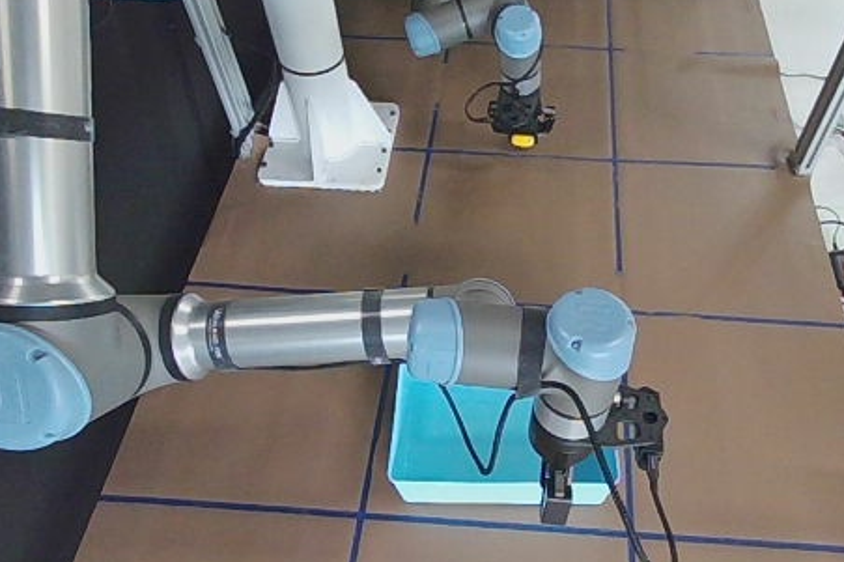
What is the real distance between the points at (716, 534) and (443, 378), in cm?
60.9
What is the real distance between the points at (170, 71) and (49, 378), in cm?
96.3
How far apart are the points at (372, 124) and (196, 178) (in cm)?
41.3
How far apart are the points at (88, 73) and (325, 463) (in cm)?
65.2
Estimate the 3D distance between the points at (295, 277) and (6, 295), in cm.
72.3
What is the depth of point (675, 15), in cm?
178.4
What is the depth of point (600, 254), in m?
1.315
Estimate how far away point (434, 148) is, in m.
1.488
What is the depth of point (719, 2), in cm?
181.3
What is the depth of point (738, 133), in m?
1.519
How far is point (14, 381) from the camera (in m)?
0.562
